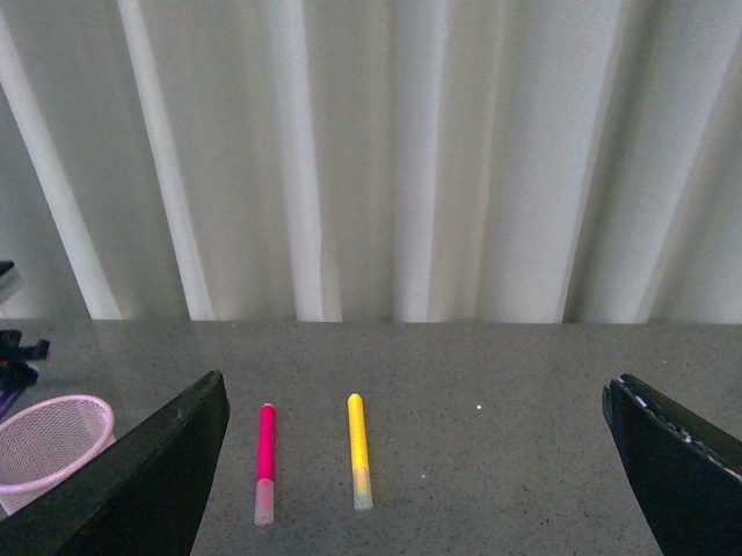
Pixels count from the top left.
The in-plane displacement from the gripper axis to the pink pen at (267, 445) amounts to 10.9 centimeters to the left and 28.7 centimeters down.
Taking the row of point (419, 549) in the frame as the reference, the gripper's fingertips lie above it.
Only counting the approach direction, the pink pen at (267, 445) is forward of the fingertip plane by 22.9 centimeters.
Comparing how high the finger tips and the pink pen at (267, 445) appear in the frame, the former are higher.
